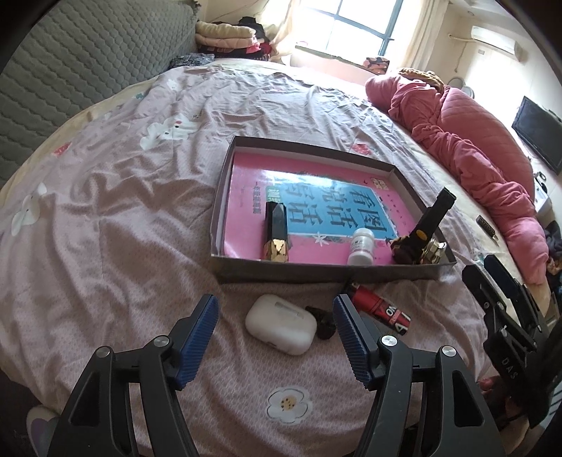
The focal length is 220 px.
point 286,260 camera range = 192 millimetres
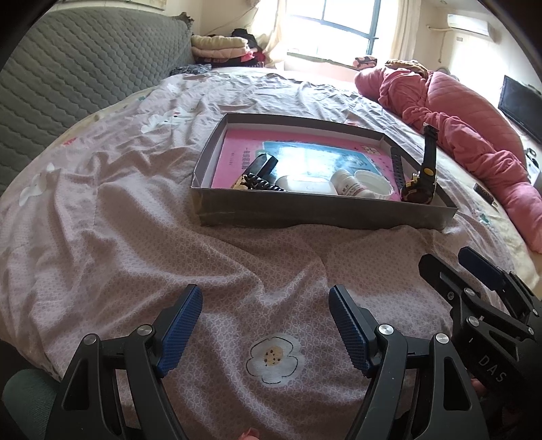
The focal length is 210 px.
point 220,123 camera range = 268 millimetres
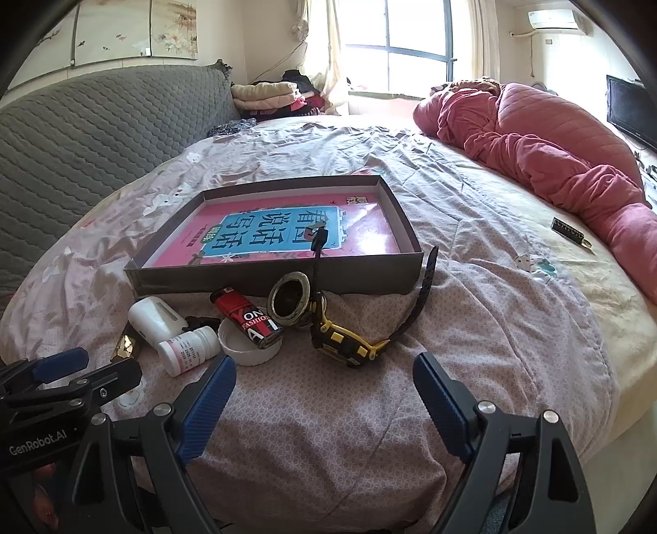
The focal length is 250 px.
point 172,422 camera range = 62 millimetres
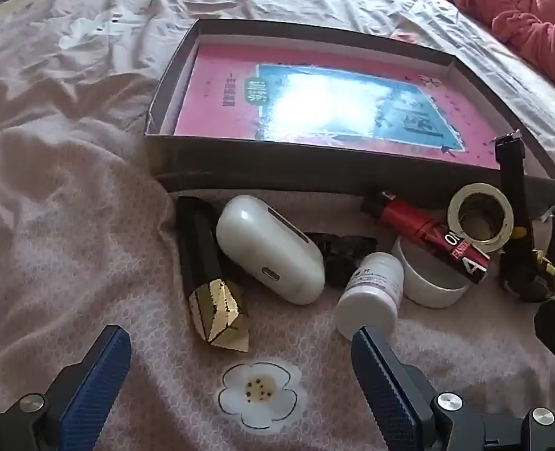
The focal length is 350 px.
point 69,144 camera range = 187 millimetres
